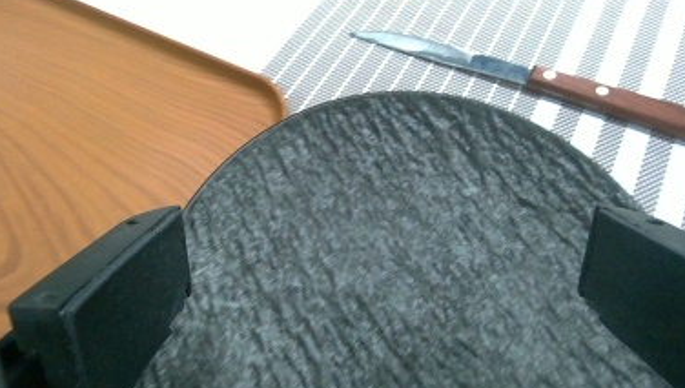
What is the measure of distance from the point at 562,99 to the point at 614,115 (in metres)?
0.03

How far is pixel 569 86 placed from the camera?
20.6 cm

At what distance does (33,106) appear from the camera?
9.08 inches

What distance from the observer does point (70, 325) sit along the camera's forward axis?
55mm

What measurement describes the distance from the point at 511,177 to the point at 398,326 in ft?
0.27

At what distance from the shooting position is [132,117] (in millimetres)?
223

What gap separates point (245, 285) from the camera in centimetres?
16.0

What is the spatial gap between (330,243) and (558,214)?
0.10 meters

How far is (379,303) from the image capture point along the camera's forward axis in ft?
0.51

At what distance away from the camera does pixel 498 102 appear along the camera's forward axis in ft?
0.71

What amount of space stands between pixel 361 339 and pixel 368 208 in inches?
2.14

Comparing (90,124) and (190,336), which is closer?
(190,336)

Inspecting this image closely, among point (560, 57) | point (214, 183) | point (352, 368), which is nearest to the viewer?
point (352, 368)

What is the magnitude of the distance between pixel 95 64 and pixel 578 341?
29.2 centimetres

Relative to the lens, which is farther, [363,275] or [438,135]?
[438,135]

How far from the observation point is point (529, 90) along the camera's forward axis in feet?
0.71

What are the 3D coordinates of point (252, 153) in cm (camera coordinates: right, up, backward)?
(-4.2, 1.9, -18.4)

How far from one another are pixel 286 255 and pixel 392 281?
0.04m

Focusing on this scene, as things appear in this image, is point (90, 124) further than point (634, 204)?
Yes

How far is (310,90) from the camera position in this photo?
0.753 ft

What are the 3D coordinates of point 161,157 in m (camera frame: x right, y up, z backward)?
(-0.096, 0.019, -0.209)

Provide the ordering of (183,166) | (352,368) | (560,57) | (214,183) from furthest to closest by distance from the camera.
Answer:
(560,57) > (183,166) > (214,183) > (352,368)

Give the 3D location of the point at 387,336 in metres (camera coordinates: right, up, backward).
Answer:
(0.017, -0.054, -0.150)
